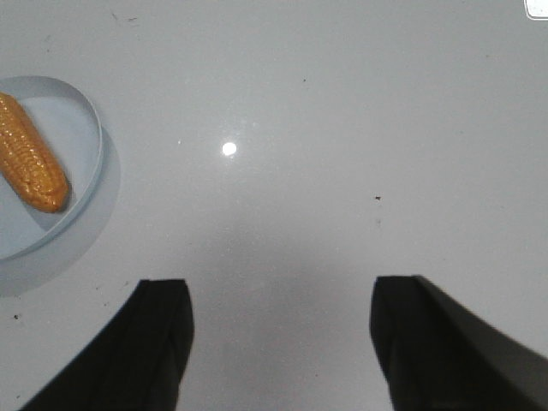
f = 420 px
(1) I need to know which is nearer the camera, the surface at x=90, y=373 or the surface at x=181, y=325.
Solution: the surface at x=90, y=373
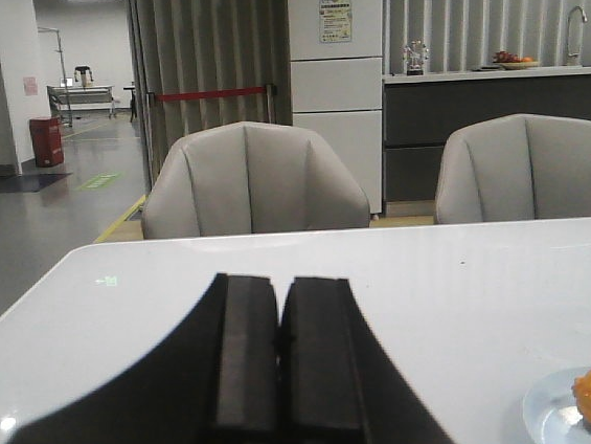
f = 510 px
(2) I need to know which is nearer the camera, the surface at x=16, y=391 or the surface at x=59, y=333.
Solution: the surface at x=16, y=391
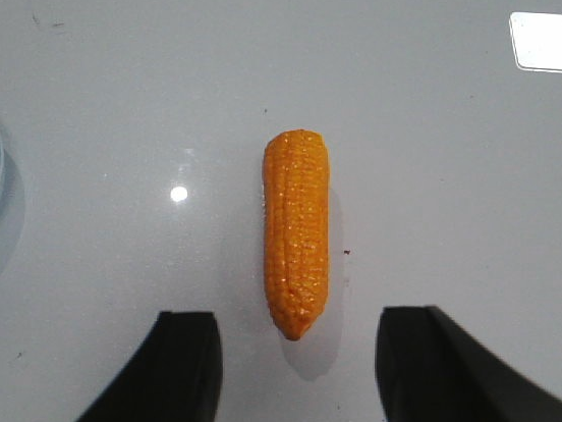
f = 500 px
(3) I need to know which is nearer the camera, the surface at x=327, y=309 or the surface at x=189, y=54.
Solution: the surface at x=327, y=309
